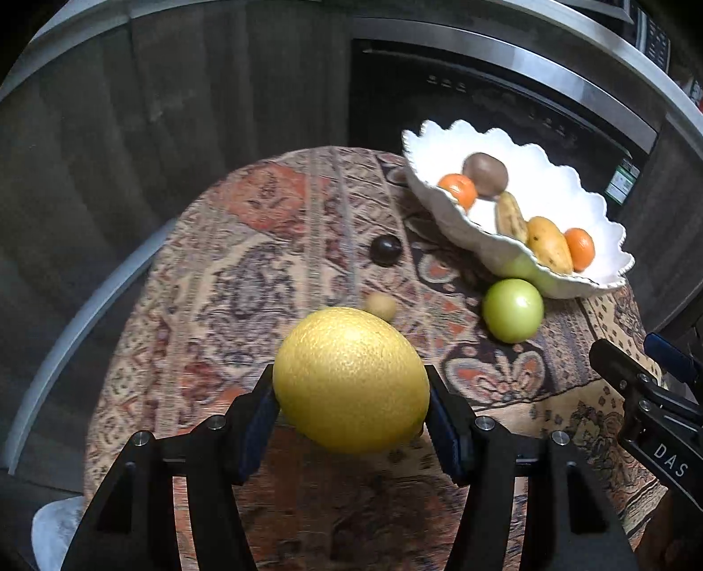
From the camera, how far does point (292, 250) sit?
0.237 meters

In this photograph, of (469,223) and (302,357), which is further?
(469,223)

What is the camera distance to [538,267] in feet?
0.525

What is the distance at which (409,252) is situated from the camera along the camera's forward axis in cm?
24.4

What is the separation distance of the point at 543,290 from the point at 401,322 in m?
0.120

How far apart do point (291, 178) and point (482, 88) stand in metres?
0.365

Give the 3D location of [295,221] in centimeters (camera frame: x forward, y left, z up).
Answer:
(26.1, 5.5, 6.3)

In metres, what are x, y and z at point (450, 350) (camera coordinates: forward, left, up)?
(0.185, -0.072, -0.046)

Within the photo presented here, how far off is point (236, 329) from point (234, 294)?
3.2 cm

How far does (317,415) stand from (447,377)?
121 mm

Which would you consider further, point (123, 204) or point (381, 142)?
point (381, 142)

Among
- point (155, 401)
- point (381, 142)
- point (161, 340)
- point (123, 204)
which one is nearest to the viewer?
point (155, 401)

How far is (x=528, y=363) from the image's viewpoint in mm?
177

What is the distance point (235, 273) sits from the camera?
0.217m

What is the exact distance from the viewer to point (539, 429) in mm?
143

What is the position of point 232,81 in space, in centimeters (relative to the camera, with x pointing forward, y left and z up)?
(29.7, 17.5, 30.9)

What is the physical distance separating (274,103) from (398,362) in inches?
19.23

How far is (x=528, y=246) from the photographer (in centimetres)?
22.7

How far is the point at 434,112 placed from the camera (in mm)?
425

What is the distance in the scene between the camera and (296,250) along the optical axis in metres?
0.237

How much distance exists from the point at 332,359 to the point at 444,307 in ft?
0.491

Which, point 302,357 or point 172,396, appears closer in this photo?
point 302,357

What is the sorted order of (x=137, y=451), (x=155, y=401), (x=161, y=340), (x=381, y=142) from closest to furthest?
1. (x=137, y=451)
2. (x=155, y=401)
3. (x=161, y=340)
4. (x=381, y=142)
